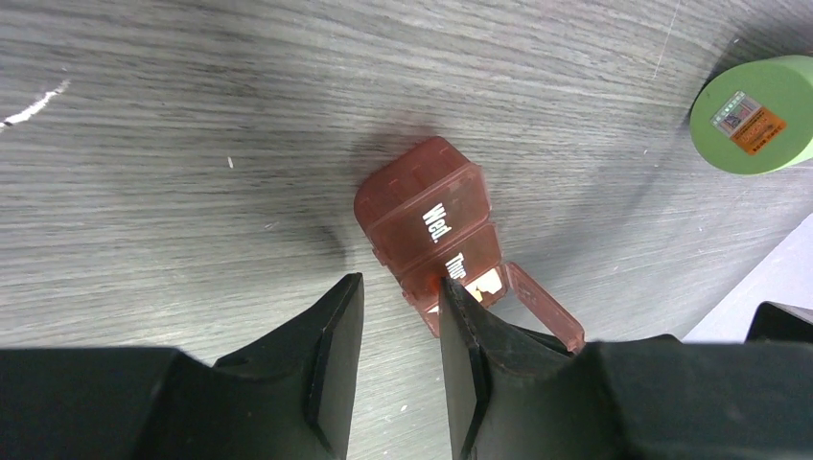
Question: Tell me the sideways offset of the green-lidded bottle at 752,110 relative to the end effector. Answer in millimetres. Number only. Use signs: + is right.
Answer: 157

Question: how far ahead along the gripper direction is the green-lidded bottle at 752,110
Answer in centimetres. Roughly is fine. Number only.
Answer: 8

